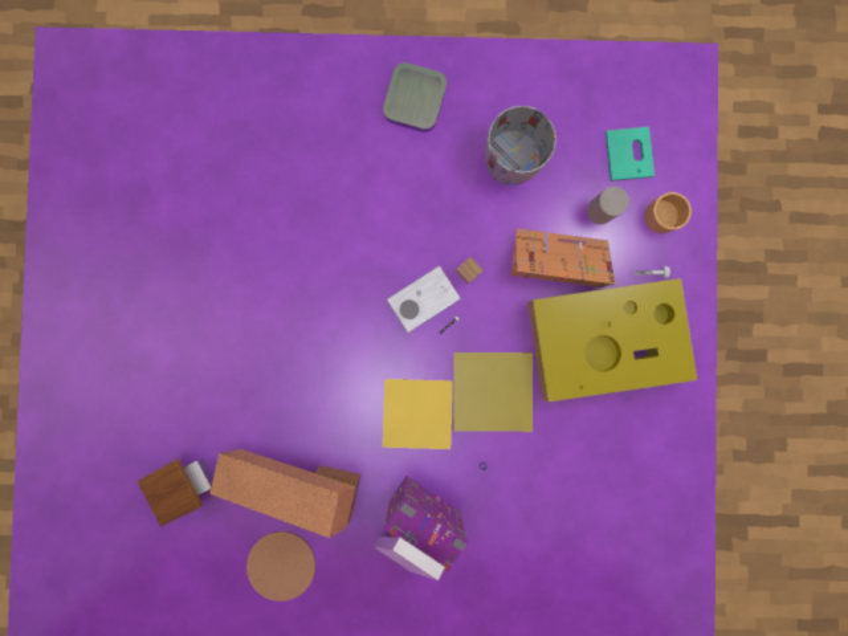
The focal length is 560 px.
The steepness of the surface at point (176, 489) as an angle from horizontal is 24 degrees.
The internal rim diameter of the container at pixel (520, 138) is 8.1 centimeters.
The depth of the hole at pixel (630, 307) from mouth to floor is 0.9 centimeters.
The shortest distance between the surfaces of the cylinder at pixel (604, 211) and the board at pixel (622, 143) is 2.4 centimeters.
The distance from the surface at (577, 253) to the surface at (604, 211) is 6.6 centimeters.
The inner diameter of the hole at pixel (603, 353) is 4.7 centimeters.
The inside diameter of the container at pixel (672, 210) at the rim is 4.4 centimeters.
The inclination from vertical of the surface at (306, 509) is 71 degrees.
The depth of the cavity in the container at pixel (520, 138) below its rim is 7.1 centimeters.
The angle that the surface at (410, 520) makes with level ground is 0 degrees.
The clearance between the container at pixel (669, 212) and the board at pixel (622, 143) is 3.1 centimeters.
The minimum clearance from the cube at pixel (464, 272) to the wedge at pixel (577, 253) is 4.0 centimeters.
